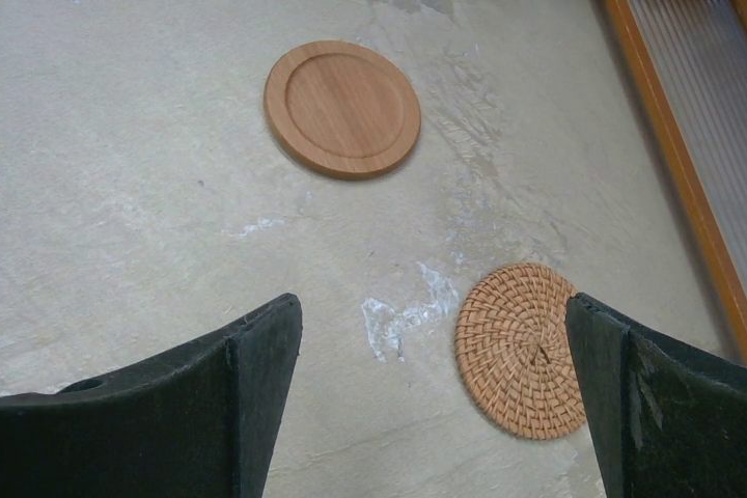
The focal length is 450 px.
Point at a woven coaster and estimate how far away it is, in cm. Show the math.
Location: (510, 339)
Opposite edges: (510, 265), (524, 437)
Apparent size = √((524 − 510)² + (437 − 265)²) = 173 px
True size ≈ 9.6 cm
Depth = focal length × true size ÷ apparent size = 450 × 9.6 ÷ 173 = 25.0 cm
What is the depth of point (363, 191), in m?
0.26
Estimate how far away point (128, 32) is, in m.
0.23
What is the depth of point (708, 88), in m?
0.40
